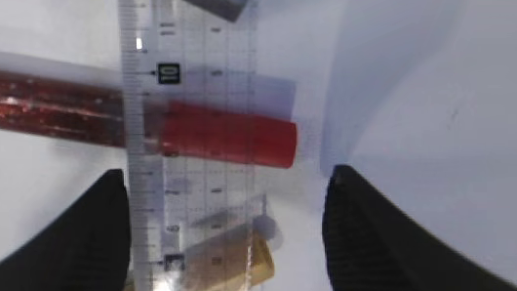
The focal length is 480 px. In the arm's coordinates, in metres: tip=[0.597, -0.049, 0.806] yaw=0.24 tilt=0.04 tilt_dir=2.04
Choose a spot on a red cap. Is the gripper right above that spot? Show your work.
Red cap: at (227, 139)
Where the gripper would land: (225, 181)
Gap right in the picture ≈ 0.001 m
Gap up in the picture ≈ 0.011 m
Picture right, in the arm's axes = (cos(yaw), sin(yaw)) = (cos(0.24), sin(0.24)) = (0.971, 0.238)
Picture up, in the arm's axes = (-sin(yaw), cos(yaw)) = (-0.238, 0.971)
Move = gap right × picture right + gap up × picture up = 0.001 × (0.971, 0.238) + 0.011 × (-0.238, 0.971) = (-0.002, 0.011) m
New position = tip + move = (0.597, -0.049) + (-0.002, 0.011) = (0.595, -0.038) m
Distance to move = √((-0.002)² + 0.011²) = 0.011 m
Lined up (within 0.02 m)? 0.011 < 0.02, so yes
